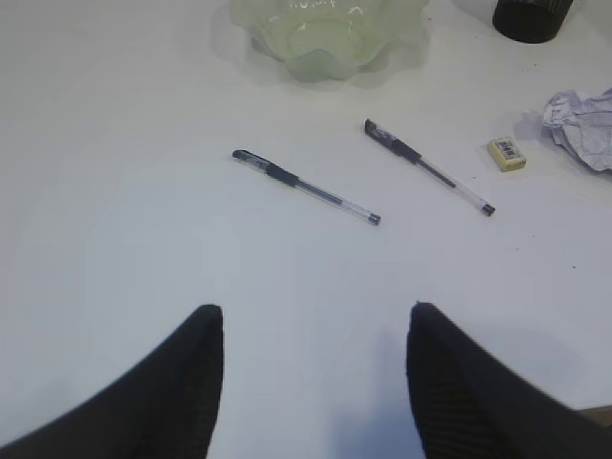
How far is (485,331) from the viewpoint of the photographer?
0.349m

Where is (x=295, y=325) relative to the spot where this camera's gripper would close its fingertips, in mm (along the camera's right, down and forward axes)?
(-11, 51, 227)

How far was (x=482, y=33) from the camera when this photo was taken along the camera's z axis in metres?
0.574

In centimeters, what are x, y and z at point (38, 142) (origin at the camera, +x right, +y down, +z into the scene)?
(-25.5, -6.7, 45.1)

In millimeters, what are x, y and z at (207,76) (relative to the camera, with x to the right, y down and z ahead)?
(-107, -149, 514)

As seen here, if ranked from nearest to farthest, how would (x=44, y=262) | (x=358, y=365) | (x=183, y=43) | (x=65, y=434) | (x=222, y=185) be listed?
(x=65, y=434)
(x=358, y=365)
(x=44, y=262)
(x=222, y=185)
(x=183, y=43)

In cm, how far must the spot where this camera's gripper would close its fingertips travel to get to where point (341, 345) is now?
22.9

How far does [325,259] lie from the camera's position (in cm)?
38.1

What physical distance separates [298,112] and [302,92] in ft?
0.103

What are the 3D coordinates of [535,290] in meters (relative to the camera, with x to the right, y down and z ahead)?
(0.179, 0.059, 0.369)

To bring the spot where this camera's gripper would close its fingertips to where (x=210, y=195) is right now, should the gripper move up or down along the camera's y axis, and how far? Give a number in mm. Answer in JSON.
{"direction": "up", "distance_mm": 48}

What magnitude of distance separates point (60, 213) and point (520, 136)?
0.434 metres

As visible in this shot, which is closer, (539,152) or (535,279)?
(535,279)

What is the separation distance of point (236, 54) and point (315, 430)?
40.7 centimetres

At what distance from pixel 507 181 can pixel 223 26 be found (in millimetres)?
371

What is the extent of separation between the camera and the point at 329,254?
38.4 cm

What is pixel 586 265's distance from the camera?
1.259 feet

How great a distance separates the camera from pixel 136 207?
1.337 feet

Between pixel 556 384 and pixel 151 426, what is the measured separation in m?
0.333

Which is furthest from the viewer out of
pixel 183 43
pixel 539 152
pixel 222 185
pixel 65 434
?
pixel 183 43

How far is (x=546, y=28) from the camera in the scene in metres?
0.550

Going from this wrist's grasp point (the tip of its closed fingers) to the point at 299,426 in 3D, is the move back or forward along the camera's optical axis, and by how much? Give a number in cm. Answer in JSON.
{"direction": "forward", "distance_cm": 18.7}

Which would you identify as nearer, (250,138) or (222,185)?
(222,185)

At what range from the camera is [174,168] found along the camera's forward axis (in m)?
0.435

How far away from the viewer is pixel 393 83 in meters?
0.515

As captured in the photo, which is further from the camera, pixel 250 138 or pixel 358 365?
pixel 250 138

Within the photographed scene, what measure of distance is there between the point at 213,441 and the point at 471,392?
265 mm
